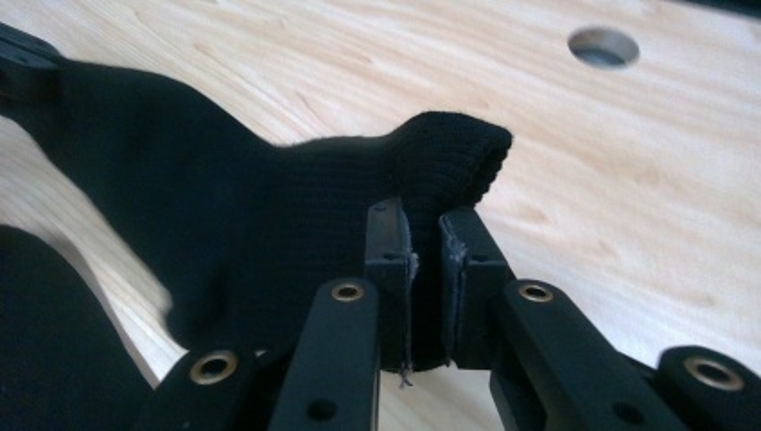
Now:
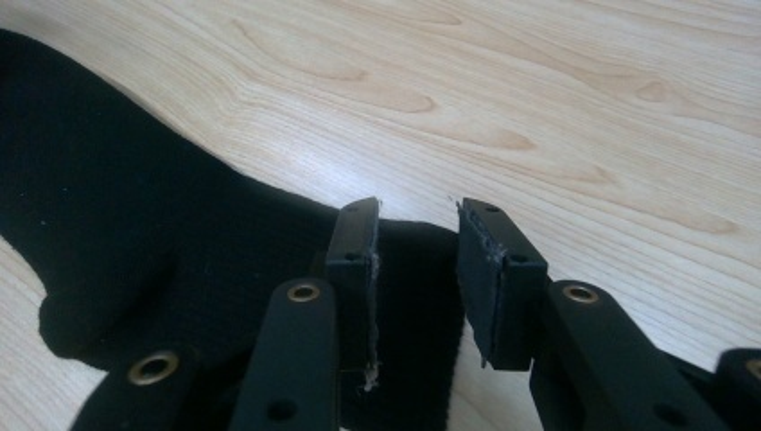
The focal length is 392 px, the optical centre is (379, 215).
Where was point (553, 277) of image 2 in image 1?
hidden
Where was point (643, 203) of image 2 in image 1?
[636, 275]
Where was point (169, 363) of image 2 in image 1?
on the gripper
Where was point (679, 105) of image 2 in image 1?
[670, 191]
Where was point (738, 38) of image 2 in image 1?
[722, 137]
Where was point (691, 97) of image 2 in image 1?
[681, 186]
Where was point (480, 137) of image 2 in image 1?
[502, 209]
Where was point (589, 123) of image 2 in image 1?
[594, 202]
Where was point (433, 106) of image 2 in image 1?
hidden
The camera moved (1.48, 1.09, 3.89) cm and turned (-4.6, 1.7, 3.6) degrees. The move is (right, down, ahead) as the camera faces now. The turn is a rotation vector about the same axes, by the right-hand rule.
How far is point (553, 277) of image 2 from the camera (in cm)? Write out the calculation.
Match in image 1: hidden, so can't triangulate
Depth ≈ 15.0 cm
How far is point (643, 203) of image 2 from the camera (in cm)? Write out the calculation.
Match in image 1: (636, 275)
Lens distortion: small
Corrected for the turn = (636, 275) rotated by (4.6, -1.7, -3.6) degrees = (620, 227)
Disparity in y = 227 − 203 = 24 px
Pixels from centre = 227 − 215 = 12 px
Depth = (focal length × move down − pixels from centre × move ahead) / disparity = (392 × 1.09 − 12 × 3.89) / 24 = (427.28 − 46.68) / 24 = 380.6 / 24 = 15.9 cm
